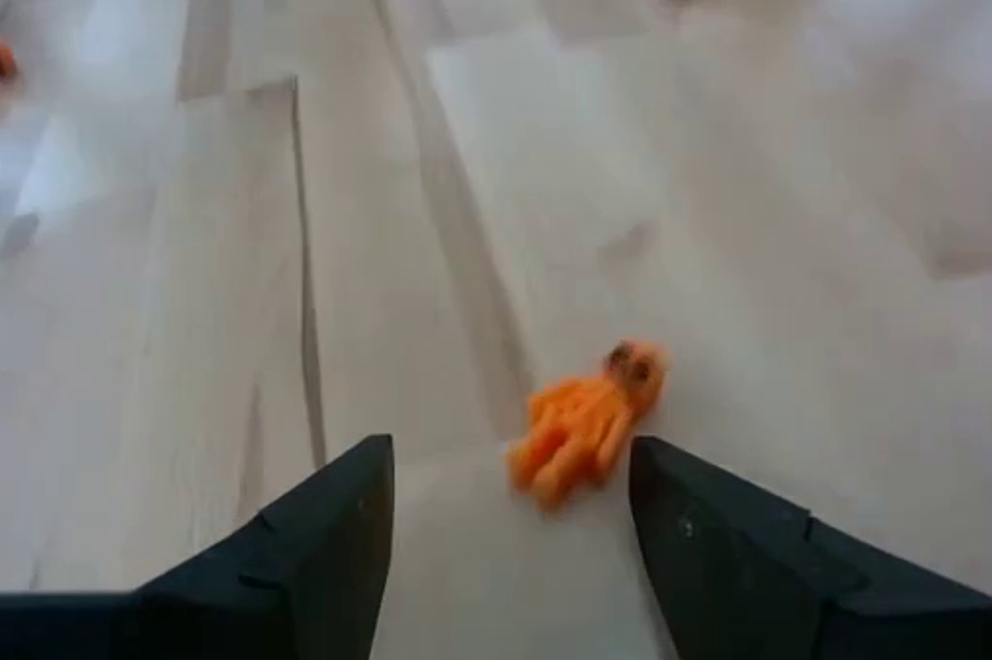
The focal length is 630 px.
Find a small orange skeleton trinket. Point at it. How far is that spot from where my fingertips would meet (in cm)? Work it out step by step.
Where the fingertips would meet: at (515, 463), depth ≈ 11.0 cm
Small orange skeleton trinket: at (588, 409), depth ≈ 11.0 cm
Forward = object depth − fingertip depth = 11.0 − 11.0 = 0.0 cm
Right of the fingertips ≈ 1.3 cm
Down from the fingertips ≈ -0.9 cm
Total distance = √(forward² + right² + down²) = √(0.0² + 1.3² + (-0.9)²) = 1.6 cm
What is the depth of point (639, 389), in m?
0.113
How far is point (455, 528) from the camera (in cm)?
11.1
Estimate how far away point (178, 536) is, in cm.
11.7
